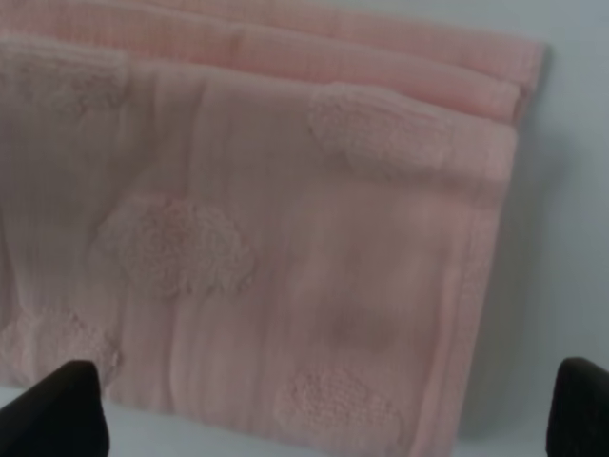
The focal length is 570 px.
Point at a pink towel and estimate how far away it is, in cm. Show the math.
Location: (164, 33)
Endpoints: (259, 73), (267, 28)
Apparent size = √((267 − 259)² + (73 − 28)²) = 46 px
Actual size ≈ 1.3 cm
Distance = focal length × actual size ÷ apparent size = 570 × 1.3 ÷ 46 = 16.1 cm
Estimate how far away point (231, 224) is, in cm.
18.1
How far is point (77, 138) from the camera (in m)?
0.18
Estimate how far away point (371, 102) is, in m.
0.17
